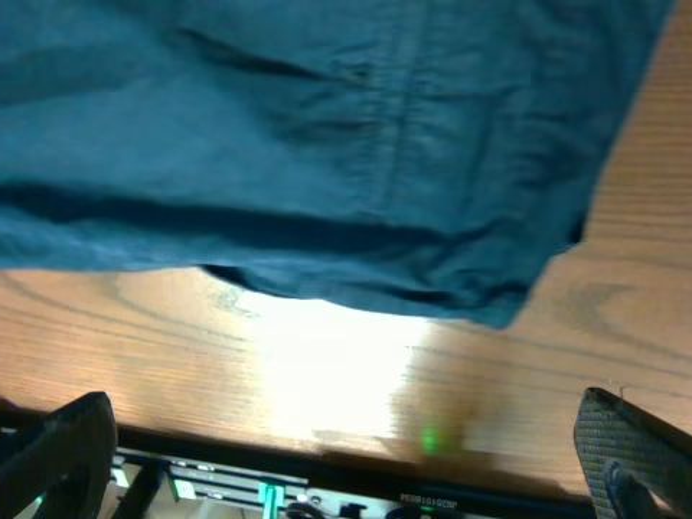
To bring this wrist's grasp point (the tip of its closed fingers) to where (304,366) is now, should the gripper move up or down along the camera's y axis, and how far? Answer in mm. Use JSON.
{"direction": "down", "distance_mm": 47}

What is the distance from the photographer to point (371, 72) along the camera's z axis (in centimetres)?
24.2

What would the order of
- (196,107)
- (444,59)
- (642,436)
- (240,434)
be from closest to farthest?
(642,436), (444,59), (196,107), (240,434)

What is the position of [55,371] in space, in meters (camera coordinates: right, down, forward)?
(-0.258, 0.099, 0.410)

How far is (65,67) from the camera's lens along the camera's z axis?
0.260 metres

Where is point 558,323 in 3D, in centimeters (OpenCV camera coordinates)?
(13.6, 4.1, 30.0)

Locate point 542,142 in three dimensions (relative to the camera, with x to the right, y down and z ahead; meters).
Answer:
(0.104, -0.062, 0.247)

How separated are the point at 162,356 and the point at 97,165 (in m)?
0.165

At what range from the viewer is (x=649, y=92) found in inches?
8.95

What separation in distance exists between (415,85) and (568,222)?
0.116 m

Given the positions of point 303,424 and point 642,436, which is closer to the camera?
point 642,436

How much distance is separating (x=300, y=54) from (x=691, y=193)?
0.219 meters

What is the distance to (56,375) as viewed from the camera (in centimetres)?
41.3

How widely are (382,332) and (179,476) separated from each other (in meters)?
0.254

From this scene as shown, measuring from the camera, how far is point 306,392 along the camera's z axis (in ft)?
1.212

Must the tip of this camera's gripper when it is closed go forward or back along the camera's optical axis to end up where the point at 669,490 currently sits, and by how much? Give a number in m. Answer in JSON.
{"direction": "back", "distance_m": 0.027}

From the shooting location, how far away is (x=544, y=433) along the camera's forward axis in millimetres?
349

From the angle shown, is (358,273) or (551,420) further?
(551,420)

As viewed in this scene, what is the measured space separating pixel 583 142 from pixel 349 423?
0.871ft

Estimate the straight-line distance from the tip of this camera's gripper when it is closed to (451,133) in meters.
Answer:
0.194

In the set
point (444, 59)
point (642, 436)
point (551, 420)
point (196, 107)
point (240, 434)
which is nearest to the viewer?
point (642, 436)

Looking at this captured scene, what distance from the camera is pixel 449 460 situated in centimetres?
38.1

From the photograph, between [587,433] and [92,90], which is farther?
[92,90]

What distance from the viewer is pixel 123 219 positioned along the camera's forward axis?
0.299 m

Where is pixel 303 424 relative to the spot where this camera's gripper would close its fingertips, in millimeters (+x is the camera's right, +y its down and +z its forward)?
(-34, 103, 295)

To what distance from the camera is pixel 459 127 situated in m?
0.248

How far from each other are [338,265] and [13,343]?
12.37 inches
